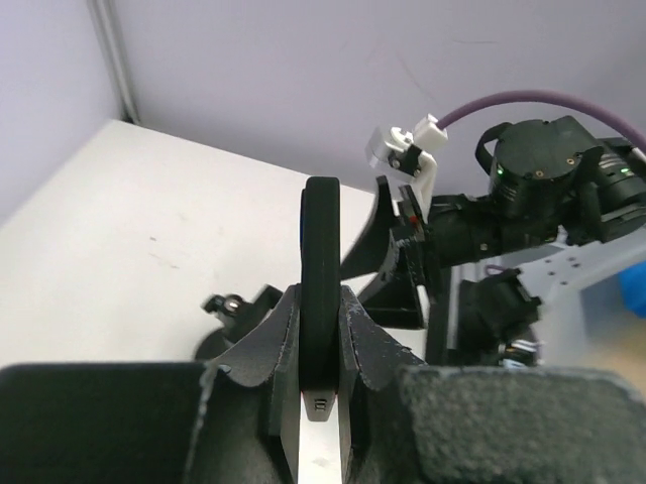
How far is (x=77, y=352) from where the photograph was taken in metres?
0.533

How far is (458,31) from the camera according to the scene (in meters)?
0.594

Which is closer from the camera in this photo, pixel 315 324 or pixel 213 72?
pixel 315 324

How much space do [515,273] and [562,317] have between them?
23.4 cm

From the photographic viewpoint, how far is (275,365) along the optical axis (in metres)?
0.077

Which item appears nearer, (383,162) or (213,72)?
(383,162)

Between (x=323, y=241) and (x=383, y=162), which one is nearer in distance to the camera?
(x=323, y=241)

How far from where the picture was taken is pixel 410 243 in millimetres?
308

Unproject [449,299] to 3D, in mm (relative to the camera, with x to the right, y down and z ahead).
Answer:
(215, 89, 684)

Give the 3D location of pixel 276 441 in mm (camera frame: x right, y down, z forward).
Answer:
(-8, 30, 62)

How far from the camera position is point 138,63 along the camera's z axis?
76.8 centimetres

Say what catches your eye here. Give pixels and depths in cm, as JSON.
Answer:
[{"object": "phone", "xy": [321, 227], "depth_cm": 12.6}]

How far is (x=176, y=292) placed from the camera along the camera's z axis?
1.997 feet

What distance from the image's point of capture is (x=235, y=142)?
0.857 metres

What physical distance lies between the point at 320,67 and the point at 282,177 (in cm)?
22.0

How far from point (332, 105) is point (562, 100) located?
0.379 meters

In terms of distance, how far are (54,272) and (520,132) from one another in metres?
0.648

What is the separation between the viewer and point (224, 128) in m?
0.836
